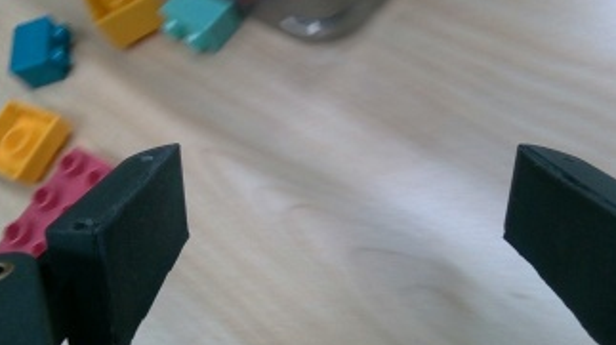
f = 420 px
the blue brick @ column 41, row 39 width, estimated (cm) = 3
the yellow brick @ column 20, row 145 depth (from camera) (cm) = 19
